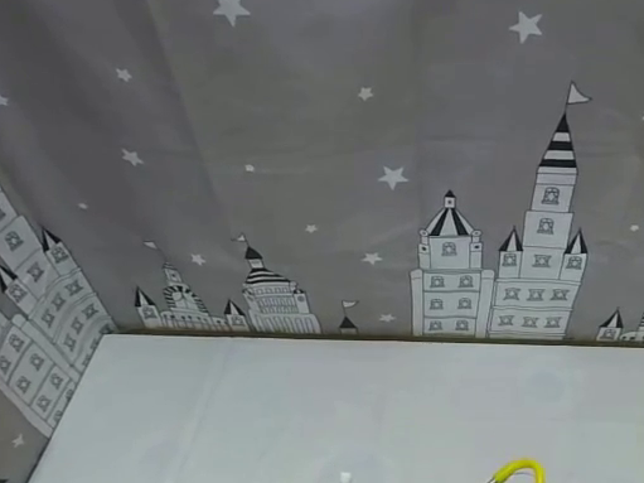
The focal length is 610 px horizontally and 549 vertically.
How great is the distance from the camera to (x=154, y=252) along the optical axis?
72.1 centimetres

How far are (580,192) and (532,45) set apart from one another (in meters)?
0.167

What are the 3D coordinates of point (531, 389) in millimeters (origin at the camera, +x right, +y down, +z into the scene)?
(245, 192, 671)

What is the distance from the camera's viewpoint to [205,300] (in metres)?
0.755

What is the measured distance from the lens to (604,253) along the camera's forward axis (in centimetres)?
62.1

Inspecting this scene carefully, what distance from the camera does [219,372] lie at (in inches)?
29.86

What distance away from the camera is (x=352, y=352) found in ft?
2.493

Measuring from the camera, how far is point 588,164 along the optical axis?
549mm

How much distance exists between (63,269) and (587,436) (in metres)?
0.625

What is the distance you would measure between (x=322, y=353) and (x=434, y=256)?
0.716ft

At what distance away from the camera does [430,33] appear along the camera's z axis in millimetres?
488

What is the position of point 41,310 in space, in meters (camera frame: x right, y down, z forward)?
(-0.306, 0.089, 0.714)

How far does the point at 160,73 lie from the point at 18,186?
0.235 metres

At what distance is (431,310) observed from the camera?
71.3cm

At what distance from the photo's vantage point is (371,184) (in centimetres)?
58.9

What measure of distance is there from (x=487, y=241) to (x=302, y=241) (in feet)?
0.631

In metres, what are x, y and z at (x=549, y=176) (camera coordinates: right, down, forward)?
(0.215, -0.068, 0.565)

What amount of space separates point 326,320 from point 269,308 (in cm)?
7.1
